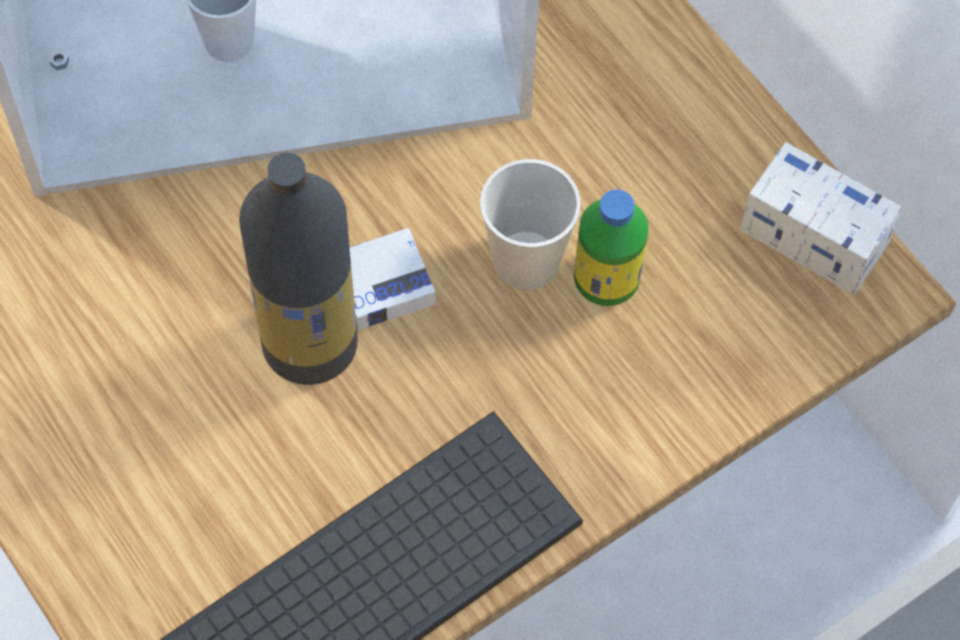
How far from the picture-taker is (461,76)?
6.776 ft

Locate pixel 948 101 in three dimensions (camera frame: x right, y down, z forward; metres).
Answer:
(0.486, -0.227, 2.220)

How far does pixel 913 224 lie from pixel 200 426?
92.8 cm

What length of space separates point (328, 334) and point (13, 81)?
14.14 inches

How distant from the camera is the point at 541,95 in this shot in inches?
81.53

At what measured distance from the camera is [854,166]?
8.131 feet

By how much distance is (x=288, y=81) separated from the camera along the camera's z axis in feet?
6.760

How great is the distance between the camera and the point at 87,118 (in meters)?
2.039

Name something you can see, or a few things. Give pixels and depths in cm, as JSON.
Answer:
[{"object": "nut", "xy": [59, 56], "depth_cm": 206.5}, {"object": "keyboard", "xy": [403, 550], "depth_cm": 184.5}]

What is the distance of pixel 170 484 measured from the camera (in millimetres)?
1887

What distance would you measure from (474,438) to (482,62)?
0.398m

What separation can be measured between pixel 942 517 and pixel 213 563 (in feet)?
4.126

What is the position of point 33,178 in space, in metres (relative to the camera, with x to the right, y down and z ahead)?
(-0.414, -0.131, 1.985)

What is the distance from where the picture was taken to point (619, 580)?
9.049 feet

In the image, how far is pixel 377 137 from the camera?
2038 millimetres

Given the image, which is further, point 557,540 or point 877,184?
point 877,184

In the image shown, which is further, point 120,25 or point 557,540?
point 120,25
